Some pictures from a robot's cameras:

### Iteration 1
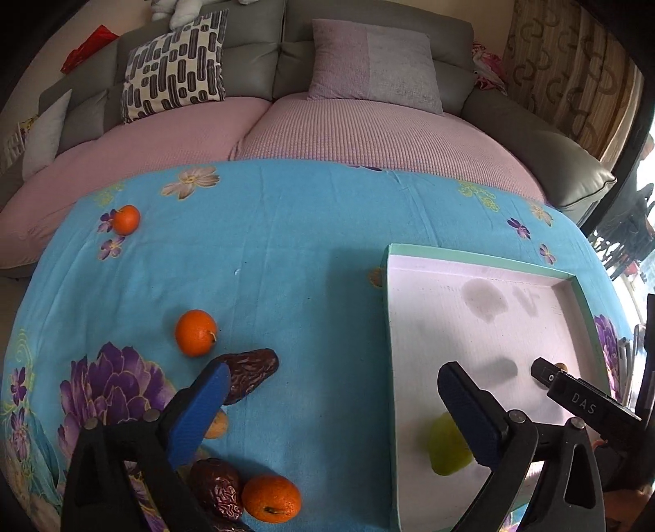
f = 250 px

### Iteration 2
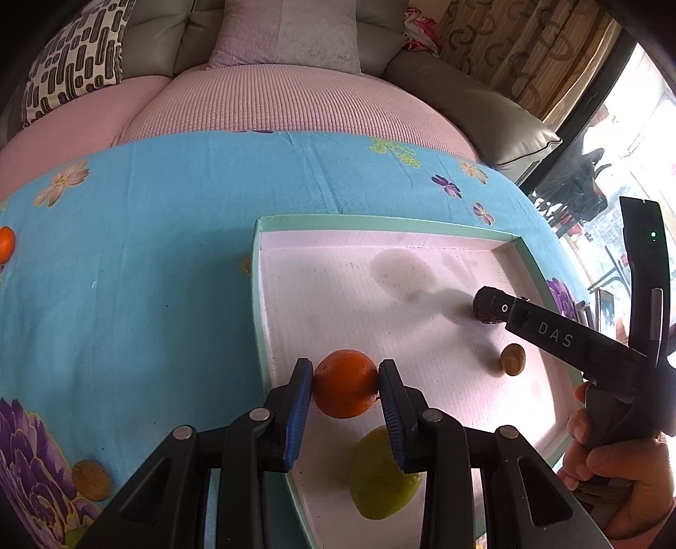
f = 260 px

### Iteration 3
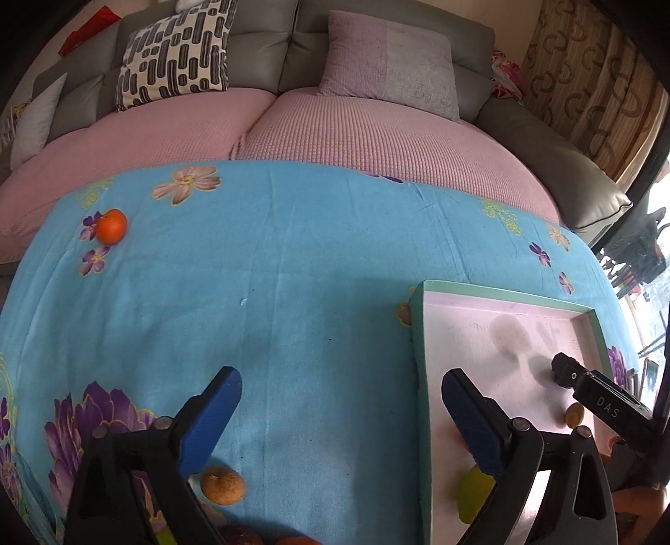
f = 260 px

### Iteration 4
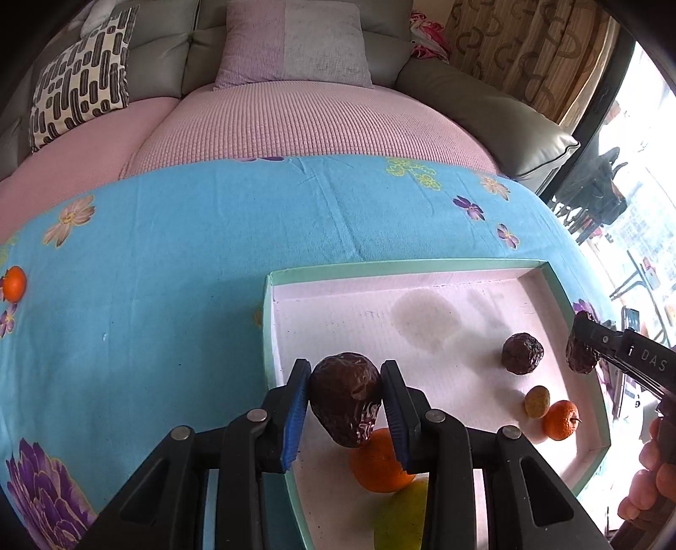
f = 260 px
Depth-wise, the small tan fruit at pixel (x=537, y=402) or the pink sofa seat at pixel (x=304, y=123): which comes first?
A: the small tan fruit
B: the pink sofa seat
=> A
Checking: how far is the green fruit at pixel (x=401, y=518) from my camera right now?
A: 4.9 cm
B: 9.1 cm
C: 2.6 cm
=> B
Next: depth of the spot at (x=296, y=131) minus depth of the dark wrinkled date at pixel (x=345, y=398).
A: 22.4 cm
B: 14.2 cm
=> A
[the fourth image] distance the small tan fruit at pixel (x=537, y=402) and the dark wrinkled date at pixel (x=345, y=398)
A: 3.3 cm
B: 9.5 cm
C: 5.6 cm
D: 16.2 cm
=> D
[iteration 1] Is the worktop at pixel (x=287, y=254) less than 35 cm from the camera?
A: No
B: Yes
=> B
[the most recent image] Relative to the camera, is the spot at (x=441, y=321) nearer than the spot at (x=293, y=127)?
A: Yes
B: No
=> A
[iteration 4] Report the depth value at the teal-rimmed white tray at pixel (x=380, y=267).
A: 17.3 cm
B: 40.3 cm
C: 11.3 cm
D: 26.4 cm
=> A
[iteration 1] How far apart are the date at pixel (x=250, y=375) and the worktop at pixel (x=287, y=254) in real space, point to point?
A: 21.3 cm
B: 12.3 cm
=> B
